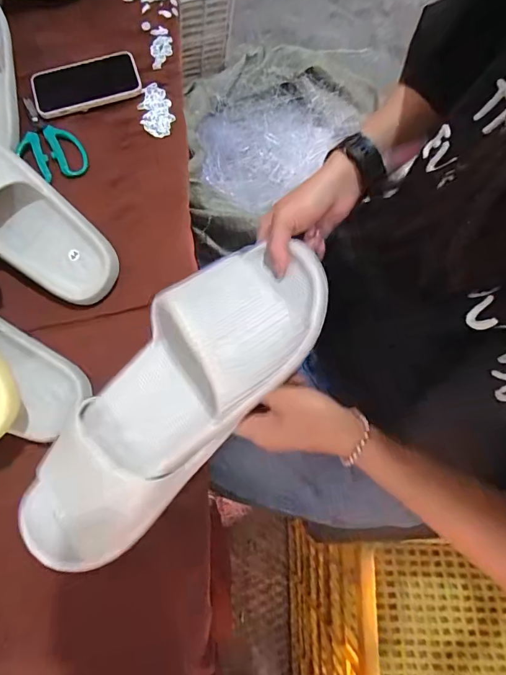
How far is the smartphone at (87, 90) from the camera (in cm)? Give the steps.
Edge pixels: (33, 99), (138, 73)
Physical span across the line of sight ≈ 15.3 cm
Span in pixels = √((138 − 33)² + (99 − 73)²) = 108 px
Focal length ≈ 410 px
Depth = focal length × physical span ÷ span in pixels = 410 × 15.3 ÷ 108 = 58.1 cm
